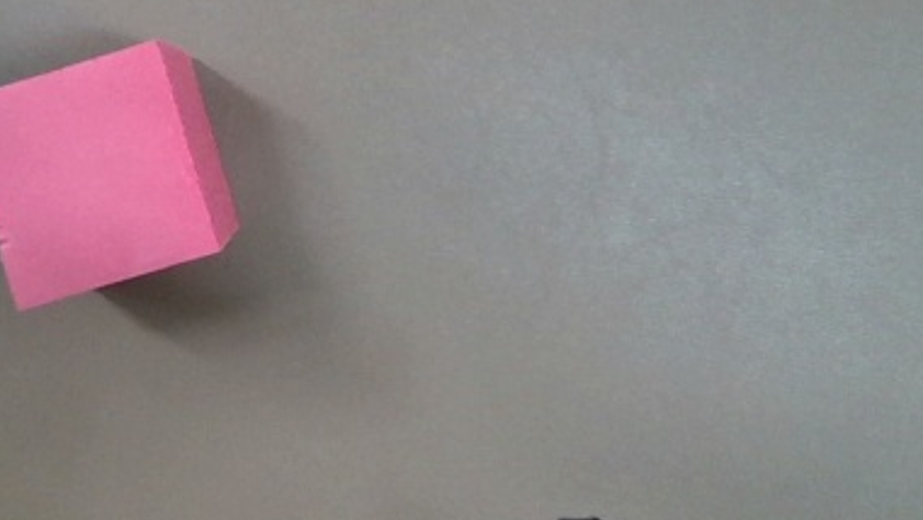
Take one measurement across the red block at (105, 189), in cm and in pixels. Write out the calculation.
True size ≈ 6.0 cm
Opposite edges: (67, 65), (134, 279)
Apparent size = √((134 − 67)² + (279 − 65)²) = 224 px
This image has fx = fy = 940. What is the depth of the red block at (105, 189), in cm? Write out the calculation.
Depth = focal length × true size ÷ apparent size = 940 × 6.0 ÷ 224 = 25.2 cm
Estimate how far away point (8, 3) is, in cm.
30.9
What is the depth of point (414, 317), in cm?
31.7
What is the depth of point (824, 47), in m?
0.31
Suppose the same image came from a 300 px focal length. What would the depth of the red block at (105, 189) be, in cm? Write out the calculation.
Depth = focal length × true size ÷ apparent size = 300 × 6.0 ÷ 224 = 8.0 cm
